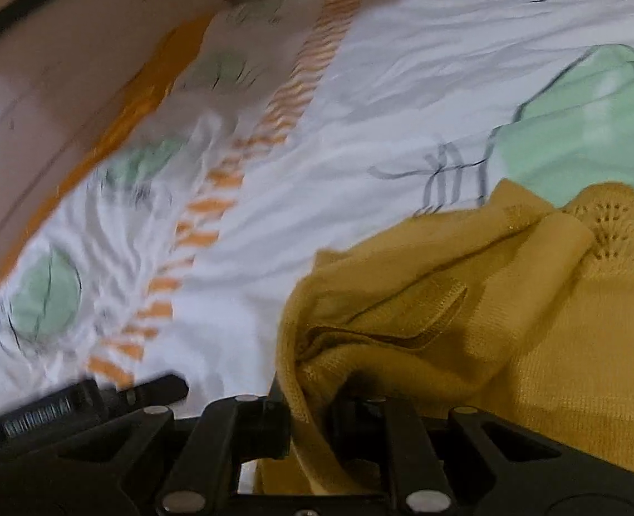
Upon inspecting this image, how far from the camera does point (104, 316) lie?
43.4 cm

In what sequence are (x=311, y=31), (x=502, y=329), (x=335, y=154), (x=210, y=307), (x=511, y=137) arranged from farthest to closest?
(x=311, y=31), (x=335, y=154), (x=210, y=307), (x=511, y=137), (x=502, y=329)

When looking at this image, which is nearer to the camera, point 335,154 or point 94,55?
point 335,154

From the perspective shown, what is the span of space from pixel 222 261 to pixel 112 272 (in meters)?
0.214

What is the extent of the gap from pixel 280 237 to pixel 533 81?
246mm

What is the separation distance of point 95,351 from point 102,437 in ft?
1.211

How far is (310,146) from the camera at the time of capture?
15.69 inches

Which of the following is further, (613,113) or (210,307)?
(210,307)

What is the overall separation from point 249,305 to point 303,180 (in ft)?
0.452

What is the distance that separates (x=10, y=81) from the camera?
643 millimetres

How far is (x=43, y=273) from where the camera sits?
46.1cm

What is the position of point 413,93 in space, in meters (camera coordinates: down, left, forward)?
(-0.158, -0.092, 0.368)

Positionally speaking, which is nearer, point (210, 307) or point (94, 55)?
point (210, 307)

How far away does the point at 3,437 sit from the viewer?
116 millimetres

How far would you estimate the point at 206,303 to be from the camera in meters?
0.320

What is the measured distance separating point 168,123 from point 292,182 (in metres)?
0.365

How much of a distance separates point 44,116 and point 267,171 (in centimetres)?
63.7

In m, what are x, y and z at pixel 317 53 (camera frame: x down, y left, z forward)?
(-0.319, -0.001, 0.593)

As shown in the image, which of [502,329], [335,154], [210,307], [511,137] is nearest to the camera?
[502,329]

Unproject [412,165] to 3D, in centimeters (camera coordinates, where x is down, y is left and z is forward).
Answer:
(-7.0, -7.3, 30.5)

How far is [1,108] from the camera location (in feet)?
2.074

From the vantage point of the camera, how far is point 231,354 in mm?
265

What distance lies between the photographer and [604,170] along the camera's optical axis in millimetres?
202
